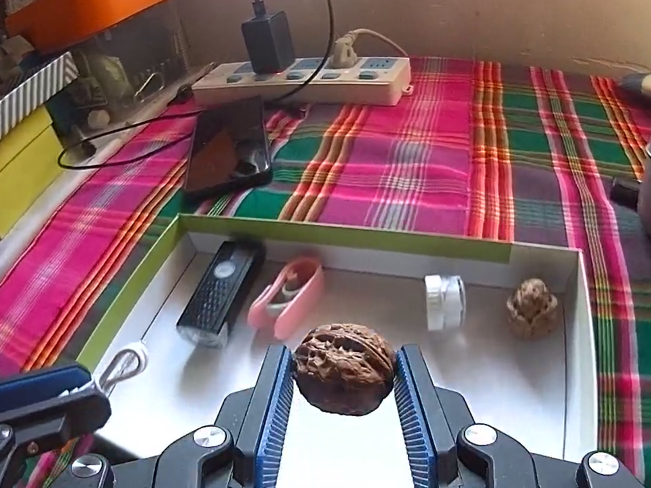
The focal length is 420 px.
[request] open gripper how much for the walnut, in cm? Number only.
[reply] 2.7
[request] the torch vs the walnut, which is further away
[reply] torch
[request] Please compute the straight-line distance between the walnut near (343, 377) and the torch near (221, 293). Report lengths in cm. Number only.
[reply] 12.9
